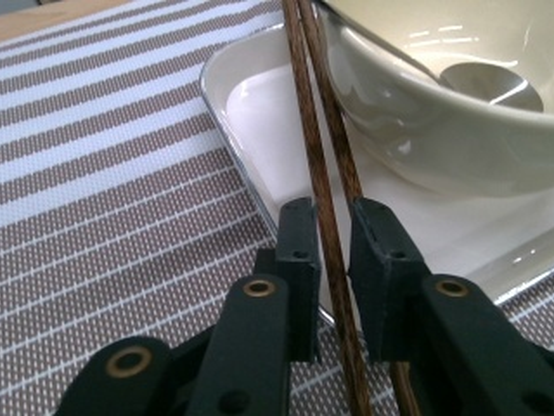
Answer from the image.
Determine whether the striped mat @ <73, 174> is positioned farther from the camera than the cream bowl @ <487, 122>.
yes
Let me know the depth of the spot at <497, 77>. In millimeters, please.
159
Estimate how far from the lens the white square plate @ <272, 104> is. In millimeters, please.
177
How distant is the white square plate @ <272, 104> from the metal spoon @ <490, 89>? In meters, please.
0.096
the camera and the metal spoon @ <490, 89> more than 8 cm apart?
yes
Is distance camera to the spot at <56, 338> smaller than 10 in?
yes
